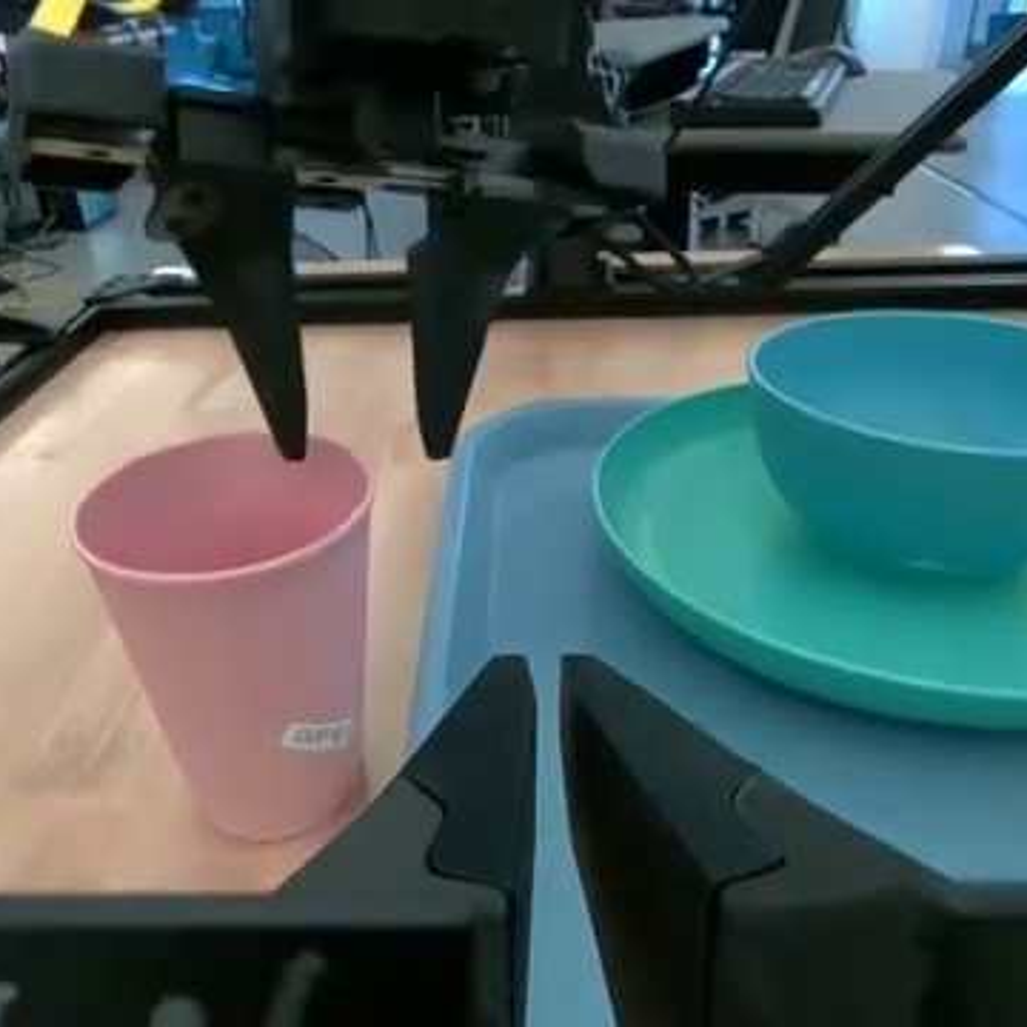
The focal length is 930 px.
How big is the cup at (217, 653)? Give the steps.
Real size ~ 12.1 cm
Endpoints: (212, 824), (224, 434)
Size in the image = sqrt((224 - 212)**2 + (824 - 434)**2) = 390 px
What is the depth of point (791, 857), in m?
0.061
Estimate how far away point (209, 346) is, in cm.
68.0
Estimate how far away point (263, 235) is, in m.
0.235
